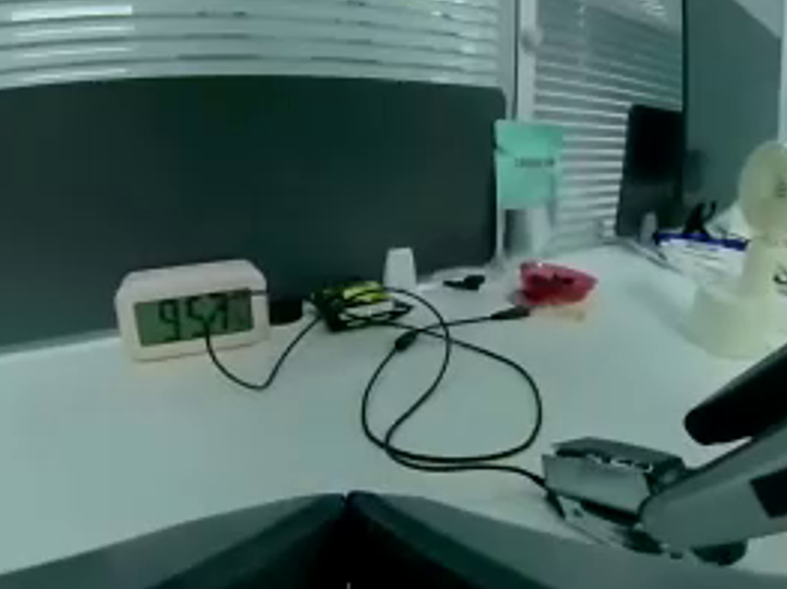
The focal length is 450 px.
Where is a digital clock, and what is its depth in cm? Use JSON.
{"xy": [178, 309], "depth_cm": 39.9}
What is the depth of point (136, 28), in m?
0.406
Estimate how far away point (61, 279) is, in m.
0.394
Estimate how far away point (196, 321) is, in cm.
40.9
